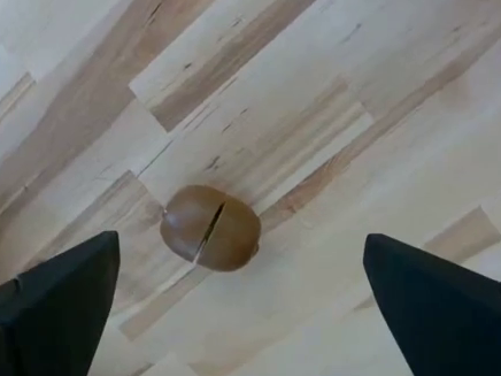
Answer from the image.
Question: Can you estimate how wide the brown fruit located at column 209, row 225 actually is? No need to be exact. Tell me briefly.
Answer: Around 64 millimeters, I'd say.

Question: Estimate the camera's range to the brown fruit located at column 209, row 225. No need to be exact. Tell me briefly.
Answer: Maybe 236 millimeters.

